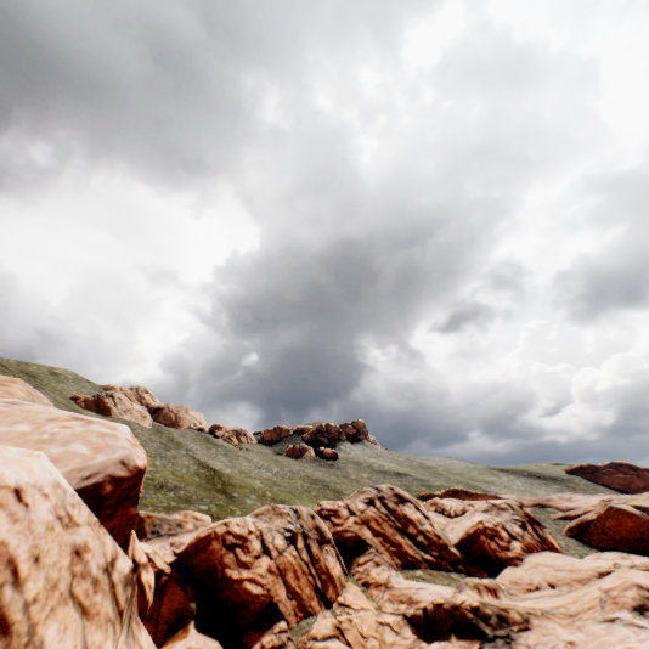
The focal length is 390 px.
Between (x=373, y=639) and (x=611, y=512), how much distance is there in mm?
43136

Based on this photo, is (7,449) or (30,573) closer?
(30,573)

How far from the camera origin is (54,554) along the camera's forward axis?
702 centimetres

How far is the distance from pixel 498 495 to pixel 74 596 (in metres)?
75.8

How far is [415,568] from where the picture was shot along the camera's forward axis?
3983 centimetres

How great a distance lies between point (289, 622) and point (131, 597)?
77.0ft

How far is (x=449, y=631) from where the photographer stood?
2712 centimetres

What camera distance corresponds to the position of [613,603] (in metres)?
26.2

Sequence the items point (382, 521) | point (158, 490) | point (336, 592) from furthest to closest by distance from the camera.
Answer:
point (158, 490) > point (382, 521) > point (336, 592)

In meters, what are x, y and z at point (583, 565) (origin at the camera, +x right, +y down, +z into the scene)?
(25.47, 24.14, 39.62)

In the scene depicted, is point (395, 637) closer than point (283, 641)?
No

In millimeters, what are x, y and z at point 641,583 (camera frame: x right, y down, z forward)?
(20668, 17239, 26534)

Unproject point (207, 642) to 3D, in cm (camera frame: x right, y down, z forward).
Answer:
(-740, 1995, 2332)

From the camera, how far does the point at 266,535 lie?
31.4 metres

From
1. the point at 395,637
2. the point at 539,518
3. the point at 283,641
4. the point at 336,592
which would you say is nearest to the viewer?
the point at 283,641

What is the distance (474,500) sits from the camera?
67.8 m

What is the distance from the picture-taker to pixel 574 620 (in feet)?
88.1

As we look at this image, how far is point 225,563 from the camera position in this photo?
2803cm

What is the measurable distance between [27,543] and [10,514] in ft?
2.01

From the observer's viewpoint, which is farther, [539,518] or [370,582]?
[539,518]

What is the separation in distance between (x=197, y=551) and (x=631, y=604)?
2886 centimetres

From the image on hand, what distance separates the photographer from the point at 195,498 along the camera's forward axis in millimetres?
50921

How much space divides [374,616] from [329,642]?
6045 mm
